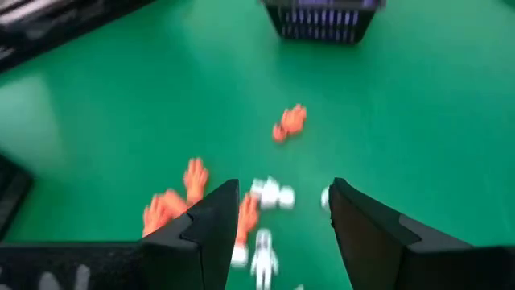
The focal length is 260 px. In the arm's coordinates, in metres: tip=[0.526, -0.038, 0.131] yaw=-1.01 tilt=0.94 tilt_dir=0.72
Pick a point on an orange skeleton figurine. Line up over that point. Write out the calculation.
Orange skeleton figurine: pixel (294, 116)
Spot straight below the gripper: (303, 241)
Gap right in the picture: about 0.002 m
Gap up in the picture: about 0.104 m
Picture right, in the arm's axes = (cos(yaw), sin(yaw)) = (cos(-1.01), sin(-1.01)) = (0.532, -0.847)
Picture up, in the arm's axes = (-sin(yaw), cos(yaw)) = (0.847, 0.532)
Move = gap right * picture right + gap up * picture up = 0.002 * (0.532, -0.847) + 0.104 * (0.847, 0.532) = (0.089, 0.054) m
Goal = tip + move = (0.526, -0.038) + (0.089, 0.054) = (0.615, 0.016) m
Distance to move = sqrt(0.089^2 + 0.054^2) = 0.104 m
Lined up to begin with (within 0.02 m)? 0.104 >= 0.02, so no
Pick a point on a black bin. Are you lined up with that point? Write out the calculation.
Black bin: pixel (324, 20)
Spot straight below the gripper: (303, 241)
Gap right in the picture: about 0.040 m
Gap up in the picture: about 0.188 m
Picture right, in the arm's axes = (cos(yaw), sin(yaw)) = (cos(-1.01), sin(-1.01)) = (0.532, -0.847)
Picture up, in the arm's axes = (-sin(yaw), cos(yaw)) = (0.847, 0.532)
Move = gap right * picture right + gap up * picture up = 0.040 * (0.532, -0.847) + 0.188 * (0.847, 0.532) = (0.181, 0.066) m
Goal = tip + move = (0.526, -0.038) + (0.181, 0.066) = (0.707, 0.028) m
Distance to move = sqrt(0.181^2 + 0.066^2) = 0.193 m
Lined up (within 0.02 m)? 0.193 >= 0.02, so no
